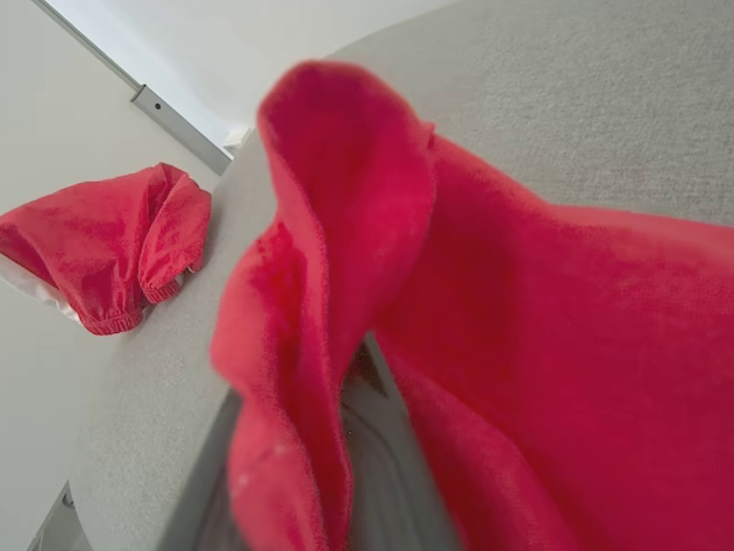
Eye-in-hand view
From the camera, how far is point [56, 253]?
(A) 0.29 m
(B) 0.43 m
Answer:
(B) 0.43 m
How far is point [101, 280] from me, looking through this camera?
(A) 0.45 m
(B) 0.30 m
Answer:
(A) 0.45 m
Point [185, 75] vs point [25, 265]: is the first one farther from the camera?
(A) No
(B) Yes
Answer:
(B) Yes
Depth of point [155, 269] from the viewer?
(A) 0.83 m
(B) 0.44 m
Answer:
(B) 0.44 m
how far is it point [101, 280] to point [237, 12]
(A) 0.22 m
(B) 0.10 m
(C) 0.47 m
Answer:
(C) 0.47 m
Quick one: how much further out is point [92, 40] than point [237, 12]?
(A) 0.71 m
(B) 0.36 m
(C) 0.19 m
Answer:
(C) 0.19 m
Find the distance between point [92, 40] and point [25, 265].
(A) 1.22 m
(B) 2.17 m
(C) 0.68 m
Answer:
(C) 0.68 m
